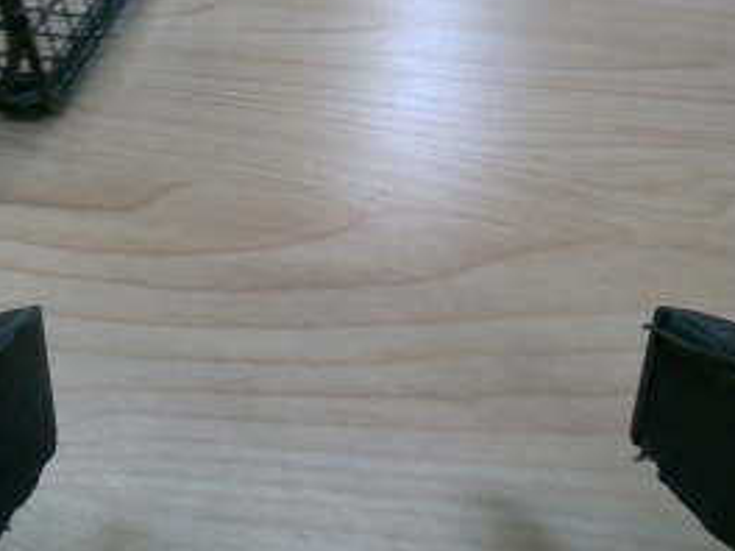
Q1. I'm wondering how far the spot at pixel (x=4, y=257) is from the spot at pixel (x=630, y=279). (Unit: cm) Tell me briefly.
A1. The spot at pixel (x=630, y=279) and the spot at pixel (x=4, y=257) are 15.6 centimeters apart.

Q2. What is the distance between the camera and the spot at pixel (x=4, y=257)? (Unit: cm) Tell me briefly.
A2. Measured from the camera, the spot at pixel (x=4, y=257) is 13.8 centimeters away.

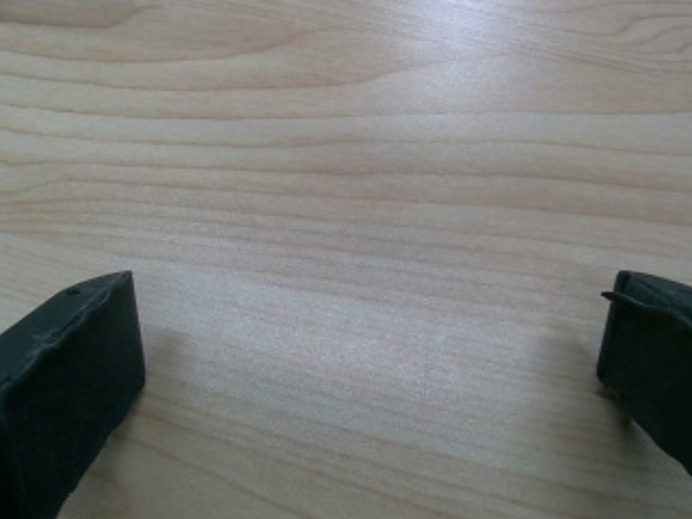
Q3. I'm wondering how far the spot at pixel (x=96, y=169) is from the spot at pixel (x=184, y=44). (Unit: cm) Tell me briefly.
A3. The spot at pixel (x=184, y=44) and the spot at pixel (x=96, y=169) are 5.0 centimeters apart.

Q4. What is the distance between the camera and the spot at pixel (x=602, y=388)? (Unit: cm) Tell me briefly.
A4. Measured from the camera, the spot at pixel (x=602, y=388) is 9.9 centimeters away.

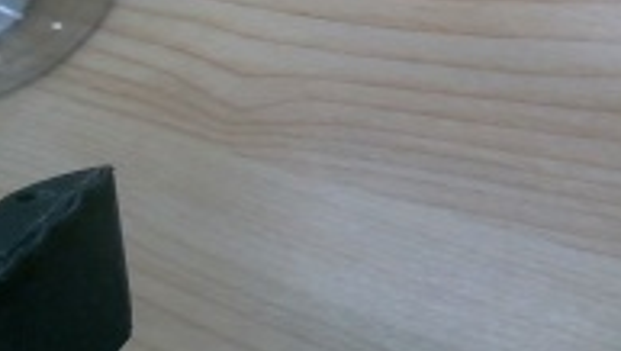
Q5. I'm wondering how far the spot at pixel (x=448, y=43) is from the spot at pixel (x=165, y=346). (Unit: cm) Tell me briefly.
A5. The spot at pixel (x=165, y=346) and the spot at pixel (x=448, y=43) are 8.6 centimeters apart.

Q6. What is the distance between the camera and the spot at pixel (x=297, y=256)? (Unit: cm) Tell me briefly.
A6. Measured from the camera, the spot at pixel (x=297, y=256) is 13.5 centimeters away.

